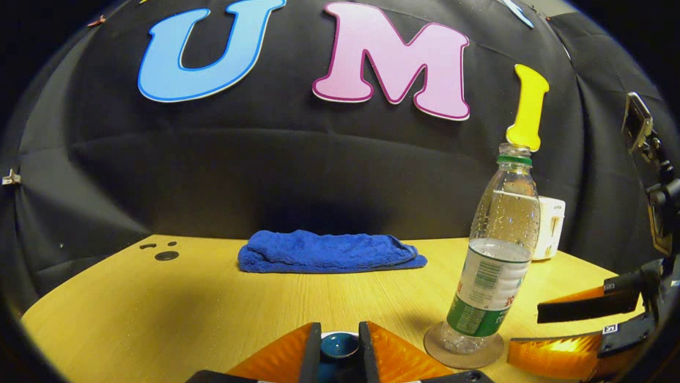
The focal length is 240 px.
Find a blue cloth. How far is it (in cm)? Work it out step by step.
Location: (300, 252)
Opposite edges: (239, 251), (417, 251)
Size in pixels = 417 - 239 = 178 px
True size ≈ 32.8 cm
Depth = focal length · true size / size in pixels = 240 · 32.8 / 178 = 44.2 cm
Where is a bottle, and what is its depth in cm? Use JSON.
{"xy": [462, 340], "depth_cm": 17.7}
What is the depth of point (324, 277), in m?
0.380
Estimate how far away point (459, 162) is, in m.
0.504
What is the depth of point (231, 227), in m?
0.514
